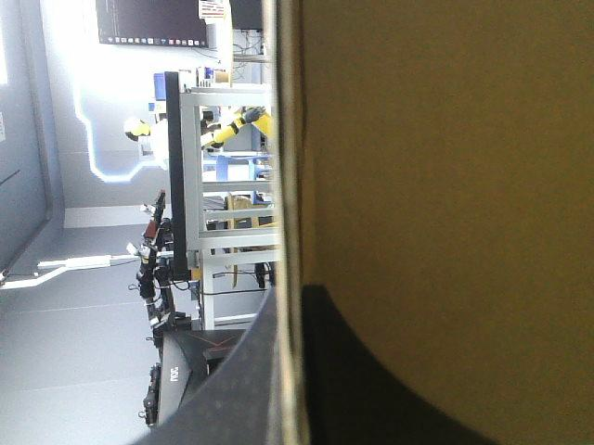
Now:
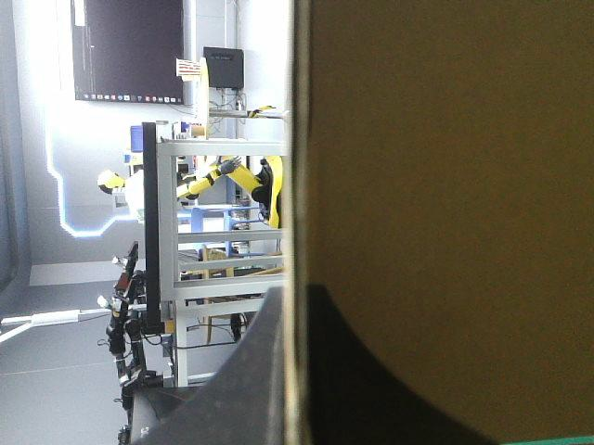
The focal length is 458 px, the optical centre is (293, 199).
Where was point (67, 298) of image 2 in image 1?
[100, 240]
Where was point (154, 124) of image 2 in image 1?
[177, 74]
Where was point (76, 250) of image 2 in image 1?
[107, 195]
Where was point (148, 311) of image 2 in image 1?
[175, 258]
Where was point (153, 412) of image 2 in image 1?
[182, 353]
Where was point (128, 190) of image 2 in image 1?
[153, 139]
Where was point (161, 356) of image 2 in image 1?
[189, 299]
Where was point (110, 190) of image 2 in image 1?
[137, 138]
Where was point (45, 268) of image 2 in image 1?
[77, 211]
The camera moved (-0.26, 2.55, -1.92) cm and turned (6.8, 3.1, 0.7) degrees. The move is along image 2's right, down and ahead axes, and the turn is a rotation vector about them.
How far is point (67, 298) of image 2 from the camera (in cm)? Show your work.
In image 1: (100, 240)
Lens distortion: small
Without the rotation = (100, 240) rotated by (-6.8, -3.1, -0.7) degrees = (67, 300)
Parallax in y = 300 - 298 = 2 px, too small to triangulate
Depth by eye ≈ 507.0 cm
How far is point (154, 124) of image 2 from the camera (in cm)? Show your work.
In image 1: (177, 74)
Lens distortion: small
Without the rotation = (177, 74) rotated by (-6.8, -3.1, -0.7) degrees = (152, 131)
Parallax in y = 131 - 124 = 7 px, too small to triangulate
Depth by eye ≈ 170.9 cm
